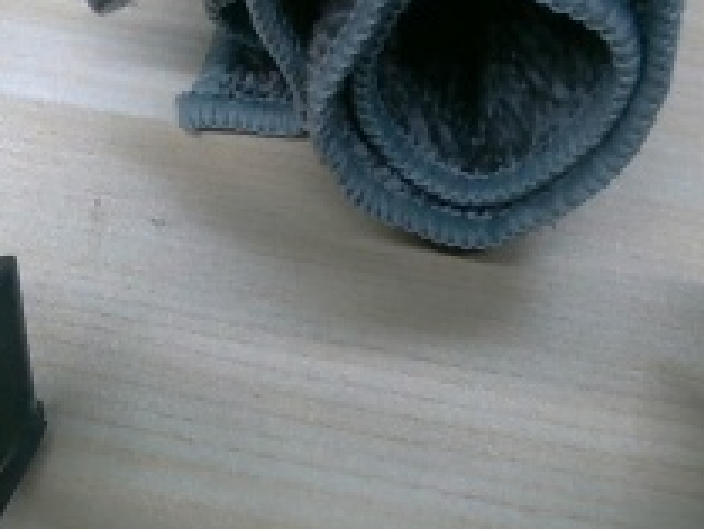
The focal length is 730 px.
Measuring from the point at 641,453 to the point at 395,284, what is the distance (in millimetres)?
39

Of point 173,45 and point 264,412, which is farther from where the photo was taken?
point 173,45

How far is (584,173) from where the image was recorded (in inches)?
3.67

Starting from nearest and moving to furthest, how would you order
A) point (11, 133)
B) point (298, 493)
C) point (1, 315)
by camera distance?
point (1, 315) < point (298, 493) < point (11, 133)

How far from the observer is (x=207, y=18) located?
0.127 metres

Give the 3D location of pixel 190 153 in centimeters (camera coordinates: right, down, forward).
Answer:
(-2.6, -1.8, 11.5)

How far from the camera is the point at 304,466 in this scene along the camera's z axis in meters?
0.095

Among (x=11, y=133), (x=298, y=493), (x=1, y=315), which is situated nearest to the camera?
(x=1, y=315)

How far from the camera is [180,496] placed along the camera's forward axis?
3.64 inches

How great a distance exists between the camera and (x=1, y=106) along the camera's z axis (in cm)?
11.7

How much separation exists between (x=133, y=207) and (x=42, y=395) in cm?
3.1

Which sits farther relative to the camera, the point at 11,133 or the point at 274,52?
the point at 11,133

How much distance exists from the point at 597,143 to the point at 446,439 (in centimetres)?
4.2

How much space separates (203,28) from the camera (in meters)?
0.126

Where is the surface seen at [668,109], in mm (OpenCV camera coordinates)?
(53, -26, 124)

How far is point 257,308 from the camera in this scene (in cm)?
10.4

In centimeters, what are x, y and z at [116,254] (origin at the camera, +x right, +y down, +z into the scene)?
(-3.5, -0.2, 10.6)

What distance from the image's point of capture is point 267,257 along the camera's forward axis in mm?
108

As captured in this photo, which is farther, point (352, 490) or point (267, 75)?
point (267, 75)

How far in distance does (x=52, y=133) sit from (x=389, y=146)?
0.058 m

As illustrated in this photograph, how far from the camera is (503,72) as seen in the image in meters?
0.100

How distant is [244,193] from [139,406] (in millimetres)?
35
